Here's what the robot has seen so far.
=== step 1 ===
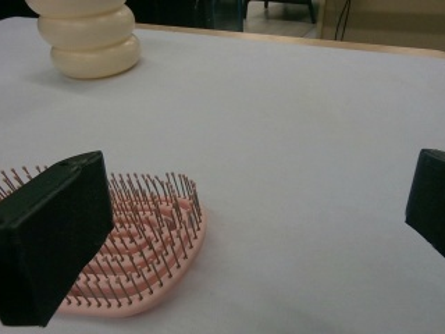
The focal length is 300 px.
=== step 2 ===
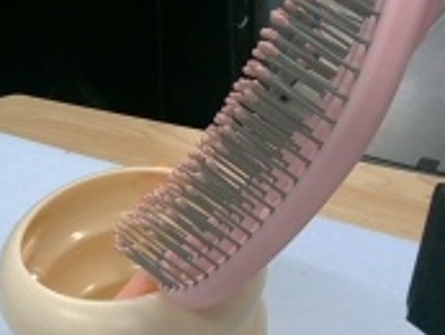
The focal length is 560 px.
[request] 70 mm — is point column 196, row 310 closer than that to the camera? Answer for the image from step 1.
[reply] No.
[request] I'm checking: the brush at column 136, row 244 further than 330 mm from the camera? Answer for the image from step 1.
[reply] No.
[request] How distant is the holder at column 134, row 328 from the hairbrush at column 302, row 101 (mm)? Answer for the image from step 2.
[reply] 90 mm.
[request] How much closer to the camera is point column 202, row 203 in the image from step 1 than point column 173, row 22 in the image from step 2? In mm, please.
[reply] 1202 mm.
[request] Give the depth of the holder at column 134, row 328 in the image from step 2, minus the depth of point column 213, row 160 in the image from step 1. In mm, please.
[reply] -47 mm.
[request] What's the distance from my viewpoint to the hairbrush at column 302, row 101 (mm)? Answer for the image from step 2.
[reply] 126 mm.
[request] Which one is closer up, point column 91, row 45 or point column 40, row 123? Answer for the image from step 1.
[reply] Point column 40, row 123.
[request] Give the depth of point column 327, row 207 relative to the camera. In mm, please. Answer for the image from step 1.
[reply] 175 mm.
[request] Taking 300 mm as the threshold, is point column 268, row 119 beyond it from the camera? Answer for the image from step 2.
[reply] No.
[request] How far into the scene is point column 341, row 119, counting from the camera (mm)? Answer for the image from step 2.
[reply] 120 mm.
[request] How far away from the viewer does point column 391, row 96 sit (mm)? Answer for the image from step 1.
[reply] 275 mm.
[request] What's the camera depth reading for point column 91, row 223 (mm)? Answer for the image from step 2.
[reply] 238 mm.
